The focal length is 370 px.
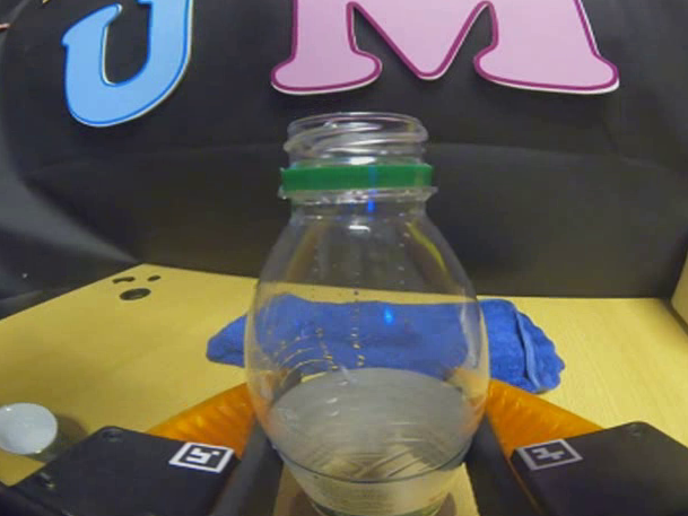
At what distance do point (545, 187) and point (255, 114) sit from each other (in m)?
0.410

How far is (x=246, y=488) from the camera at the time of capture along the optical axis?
7.0cm

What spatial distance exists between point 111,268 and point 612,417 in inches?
31.94

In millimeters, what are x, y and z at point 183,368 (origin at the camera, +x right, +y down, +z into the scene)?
(-171, 131, 353)

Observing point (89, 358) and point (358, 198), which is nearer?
point (358, 198)

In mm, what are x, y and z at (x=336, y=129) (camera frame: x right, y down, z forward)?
(-2, -34, 82)

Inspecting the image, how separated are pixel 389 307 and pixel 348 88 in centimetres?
44.0

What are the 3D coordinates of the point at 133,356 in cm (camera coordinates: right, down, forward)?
(-24.9, 12.8, 37.3)

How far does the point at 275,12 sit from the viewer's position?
0.401 metres

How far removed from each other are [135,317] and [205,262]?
0.605 ft

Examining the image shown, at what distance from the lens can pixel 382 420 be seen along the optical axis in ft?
0.273

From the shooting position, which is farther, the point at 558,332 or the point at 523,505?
the point at 558,332

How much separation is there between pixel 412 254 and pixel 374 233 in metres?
0.011

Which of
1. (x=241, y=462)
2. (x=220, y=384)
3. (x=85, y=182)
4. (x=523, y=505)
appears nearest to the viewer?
(x=523, y=505)

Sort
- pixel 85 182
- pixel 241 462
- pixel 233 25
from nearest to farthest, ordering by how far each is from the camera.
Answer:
pixel 241 462 < pixel 233 25 < pixel 85 182

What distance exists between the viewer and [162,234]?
60.8 centimetres

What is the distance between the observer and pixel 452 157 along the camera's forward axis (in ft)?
1.472

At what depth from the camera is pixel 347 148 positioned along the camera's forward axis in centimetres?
8.2

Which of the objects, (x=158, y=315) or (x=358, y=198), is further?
(x=158, y=315)

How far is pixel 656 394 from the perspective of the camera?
232 millimetres

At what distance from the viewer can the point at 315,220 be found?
0.087 meters

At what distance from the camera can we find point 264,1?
1.292ft

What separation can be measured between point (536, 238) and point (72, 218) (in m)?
0.797
